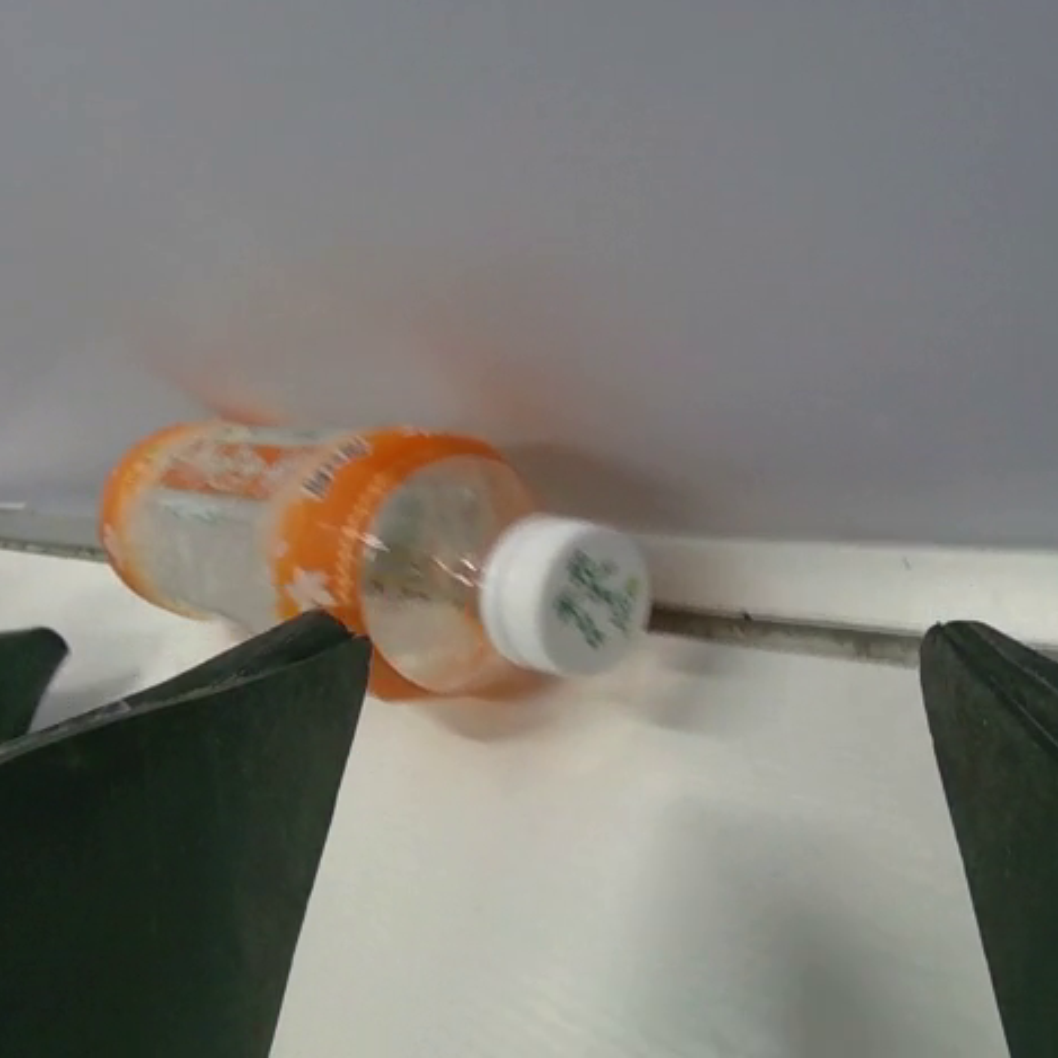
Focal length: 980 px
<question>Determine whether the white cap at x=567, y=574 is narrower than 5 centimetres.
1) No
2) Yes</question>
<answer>2</answer>
